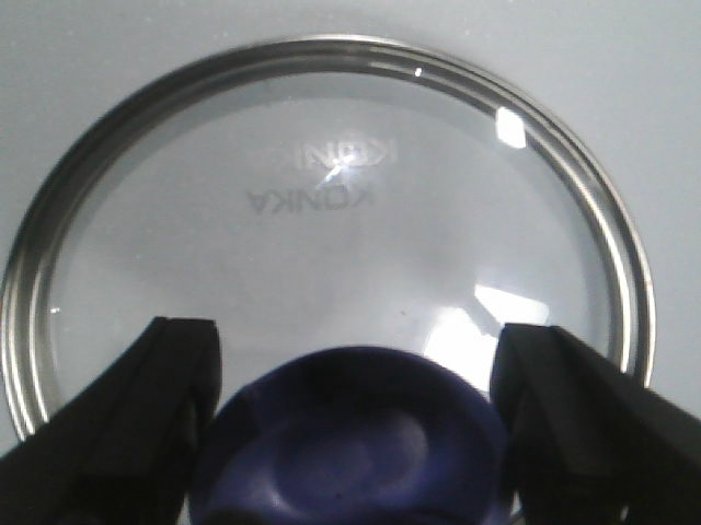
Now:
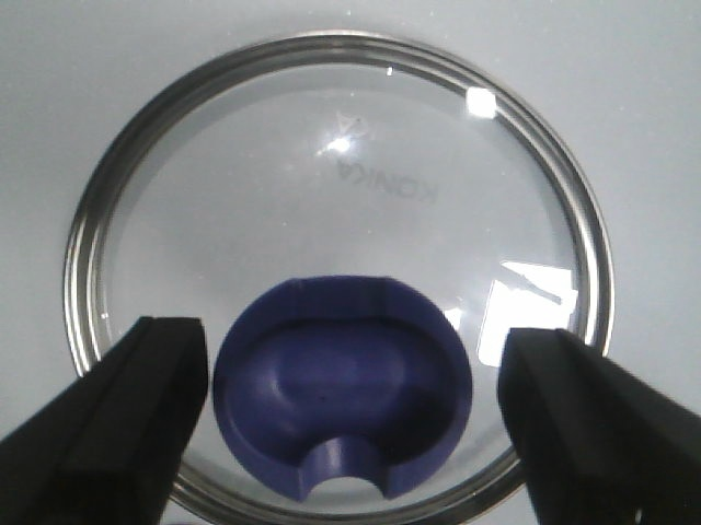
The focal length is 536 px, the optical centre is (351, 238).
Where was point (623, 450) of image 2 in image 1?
on the gripper
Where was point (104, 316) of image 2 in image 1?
hidden
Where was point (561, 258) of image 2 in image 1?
hidden
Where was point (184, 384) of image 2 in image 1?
on the gripper
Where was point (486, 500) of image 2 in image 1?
out of view
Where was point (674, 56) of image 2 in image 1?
out of view
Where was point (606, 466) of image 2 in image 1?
on the gripper
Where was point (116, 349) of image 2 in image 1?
on the gripper
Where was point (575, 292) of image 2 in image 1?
hidden
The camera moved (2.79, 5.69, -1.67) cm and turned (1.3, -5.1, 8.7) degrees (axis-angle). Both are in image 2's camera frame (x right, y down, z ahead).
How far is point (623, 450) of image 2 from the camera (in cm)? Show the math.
In image 1: it moves with the camera, so can't triangulate
Estimated depth ≈ 7.3 cm
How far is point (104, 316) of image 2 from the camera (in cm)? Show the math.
In image 1: hidden, so can't triangulate
Estimated depth ≈ 18.1 cm
